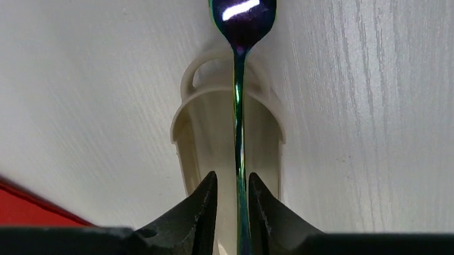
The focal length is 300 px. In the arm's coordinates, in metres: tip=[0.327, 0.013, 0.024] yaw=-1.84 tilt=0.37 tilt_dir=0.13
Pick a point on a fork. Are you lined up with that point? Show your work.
Fork: at (242, 1)
Spot straight below the gripper: (232, 175)
Gap right in the image ≈ 0.005 m
Gap up in the image ≈ 0.081 m
Image right, in the arm's axes = (cos(yaw), sin(yaw)) = (cos(-1.84), sin(-1.84)) = (-0.266, -0.964)
Image up, in the arm's axes = (-sin(yaw), cos(yaw)) = (0.964, -0.266)
Move = gap right · image right + gap up · image up = 0.005 · (-0.266, -0.964) + 0.081 · (0.964, -0.266) = (0.077, -0.026) m
Goal = tip + move = (0.327, 0.013) + (0.077, -0.026) = (0.404, -0.013) m
Distance to move = √(0.077² + (-0.026)²) = 0.081 m
Lined up (within 0.02 m)? 0.081 ≥ 0.02, so no
